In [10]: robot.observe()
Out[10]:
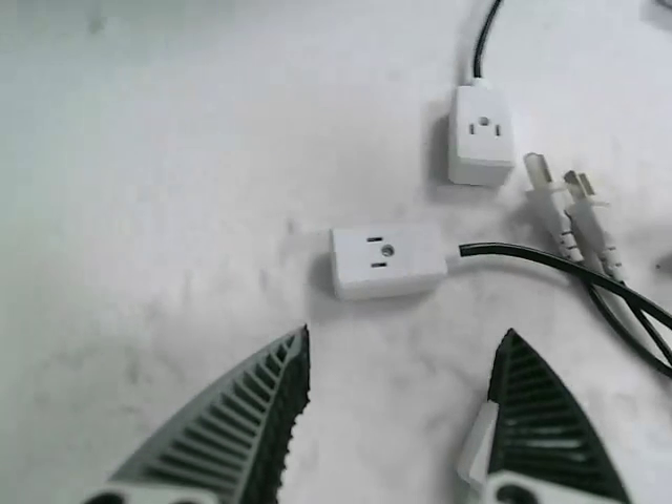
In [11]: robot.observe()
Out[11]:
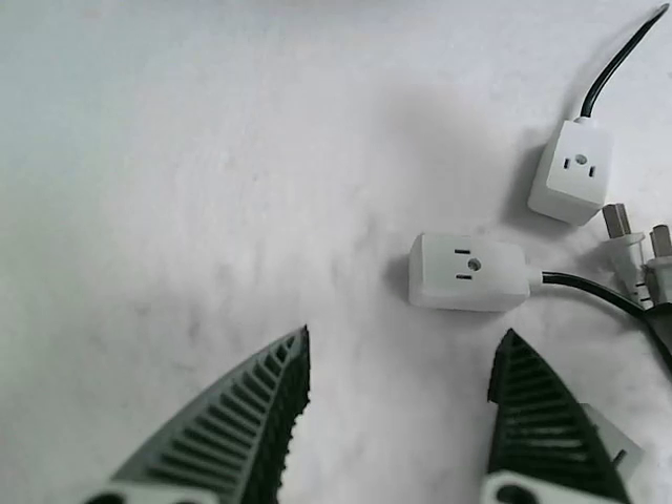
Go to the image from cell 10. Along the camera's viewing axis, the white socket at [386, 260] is 20.4cm out.
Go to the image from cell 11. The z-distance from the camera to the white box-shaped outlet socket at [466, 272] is 20.3cm.
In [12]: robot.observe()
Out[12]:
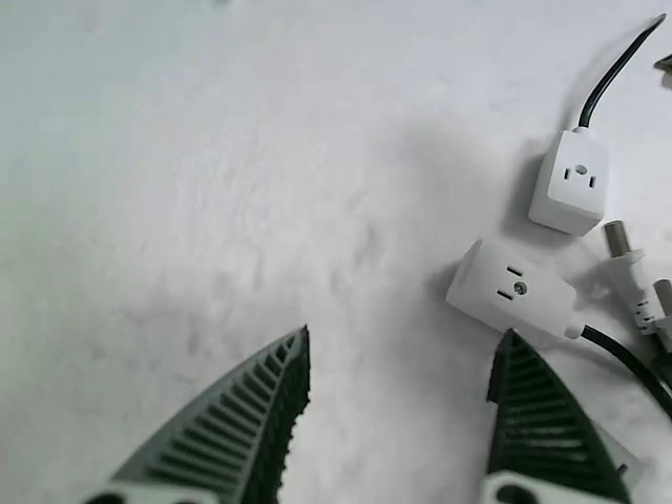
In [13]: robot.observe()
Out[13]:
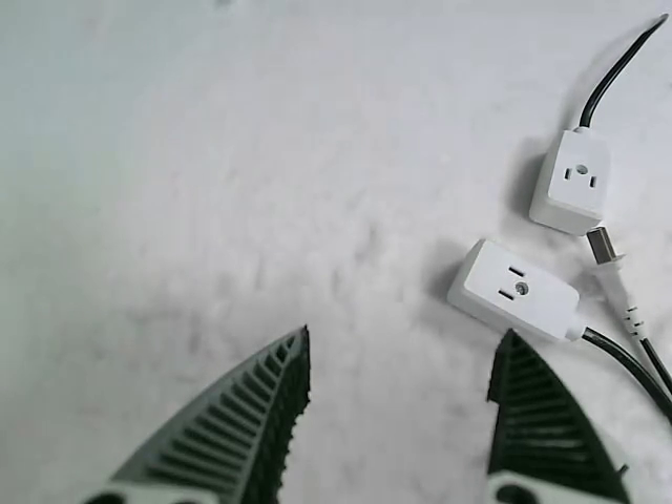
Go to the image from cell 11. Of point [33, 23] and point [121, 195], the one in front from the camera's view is point [121, 195].
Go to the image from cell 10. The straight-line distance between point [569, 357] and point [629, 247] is 6.3cm.
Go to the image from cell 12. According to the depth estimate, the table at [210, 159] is 25.0cm from the camera.
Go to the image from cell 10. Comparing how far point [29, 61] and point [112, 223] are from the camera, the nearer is point [112, 223].
